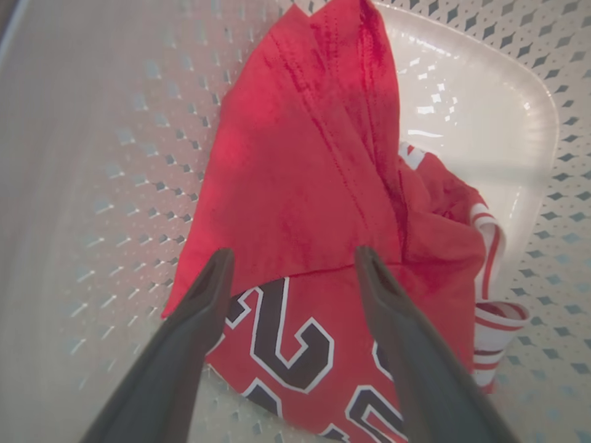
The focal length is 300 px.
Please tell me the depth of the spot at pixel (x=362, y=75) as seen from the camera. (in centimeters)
That's 15.9 cm.
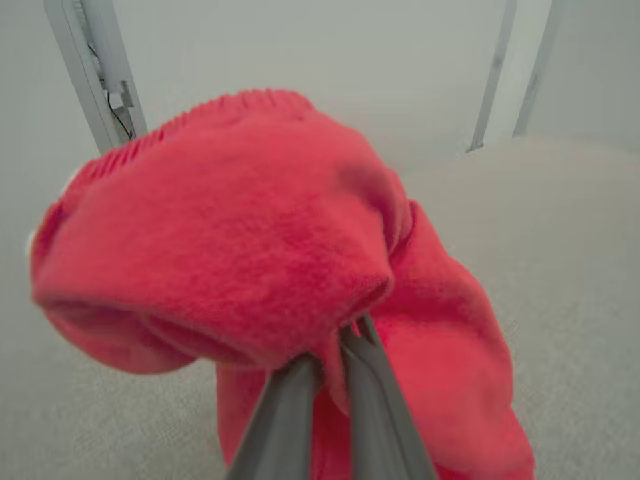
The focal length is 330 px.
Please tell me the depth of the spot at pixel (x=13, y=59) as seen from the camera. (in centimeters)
That's 37.2 cm.
